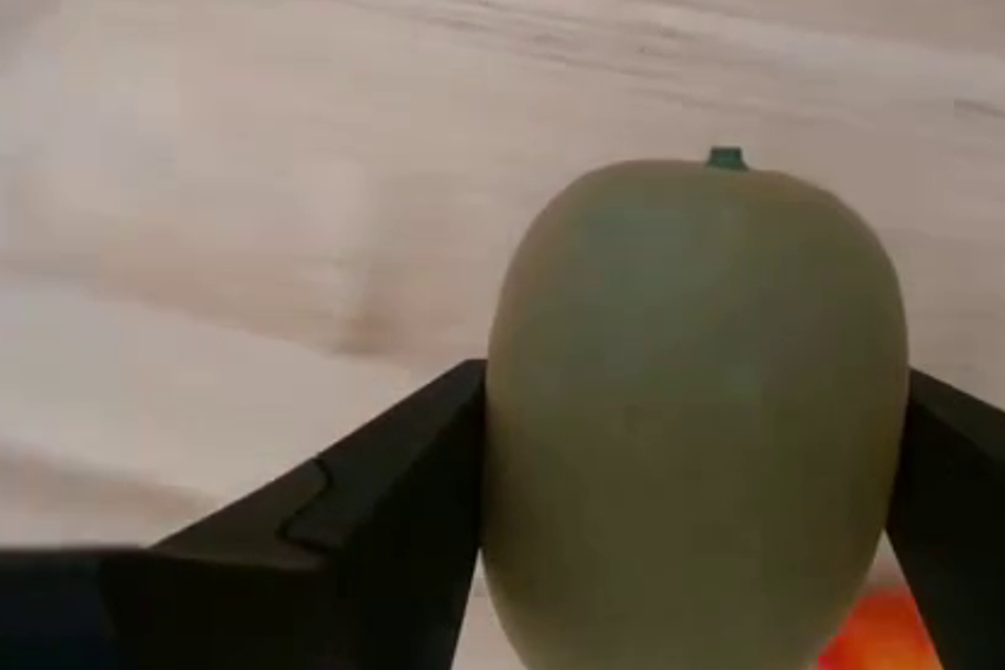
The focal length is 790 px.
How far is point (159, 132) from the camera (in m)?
0.191
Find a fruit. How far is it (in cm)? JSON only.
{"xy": [697, 367], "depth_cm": 7.8}
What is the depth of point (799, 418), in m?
0.080
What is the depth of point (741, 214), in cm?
8.3
